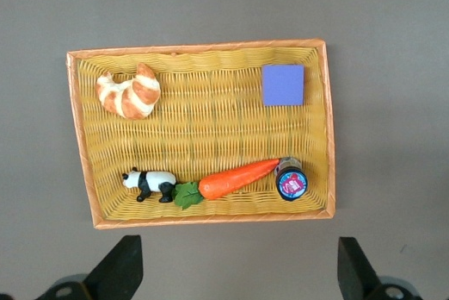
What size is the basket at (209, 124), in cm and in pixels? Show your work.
Physical size ≈ 39.5 cm
Edges: (77, 140), (332, 127)
Size in the image = sqrt((332 - 77)^2 + (140 - 127)^2) = 255 px
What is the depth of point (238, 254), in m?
0.615
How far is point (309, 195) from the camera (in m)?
0.565
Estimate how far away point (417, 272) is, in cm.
62.6
